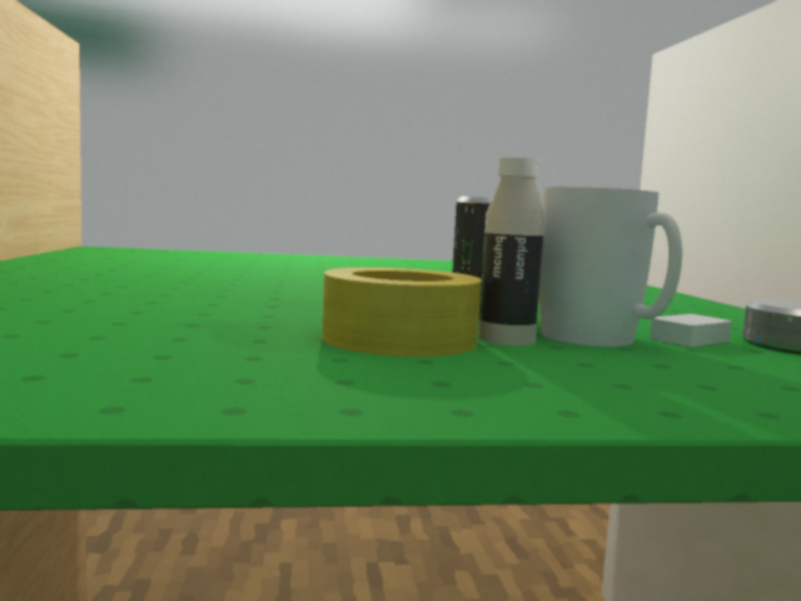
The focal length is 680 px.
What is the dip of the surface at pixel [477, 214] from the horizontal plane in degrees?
About 90°
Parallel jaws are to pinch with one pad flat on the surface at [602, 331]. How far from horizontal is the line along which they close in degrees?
About 9°
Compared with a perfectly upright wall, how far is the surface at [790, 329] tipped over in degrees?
About 0°
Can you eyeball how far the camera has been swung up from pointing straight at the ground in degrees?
About 82°
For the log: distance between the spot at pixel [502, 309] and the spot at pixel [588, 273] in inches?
About 3 inches
